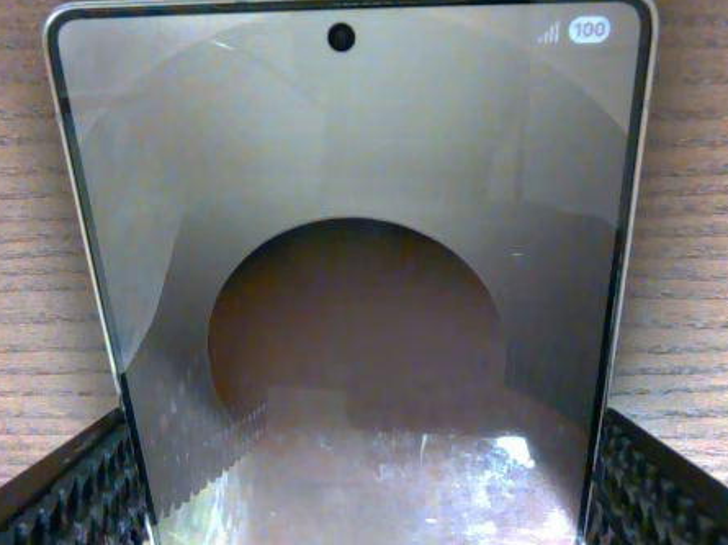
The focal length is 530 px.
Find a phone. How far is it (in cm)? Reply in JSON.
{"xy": [357, 153], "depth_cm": 7.0}
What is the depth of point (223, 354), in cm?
8.1
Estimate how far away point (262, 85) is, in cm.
6.7
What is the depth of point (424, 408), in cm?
8.3
